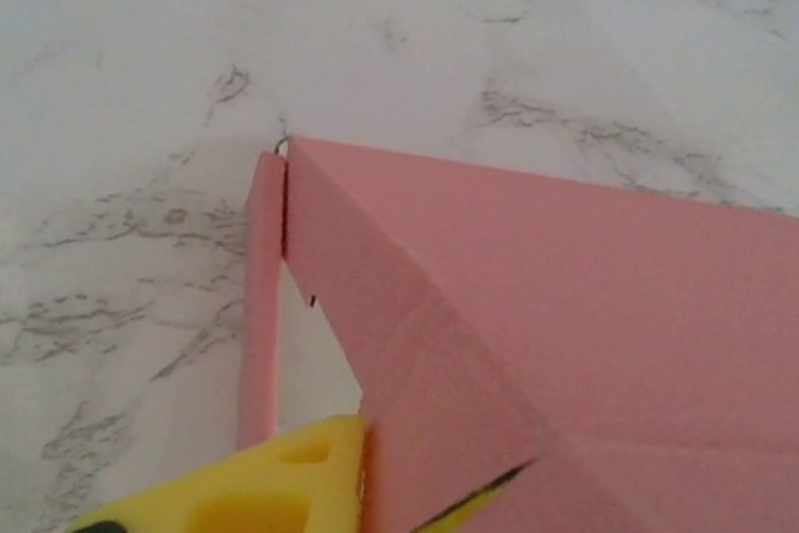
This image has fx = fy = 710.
How much farther forward along the approach axis is the cardboard at (263,202) than the fingertips in cm? Number only.
8.1
So is the cardboard at (263,202) left of the fingers, or right of them?
left
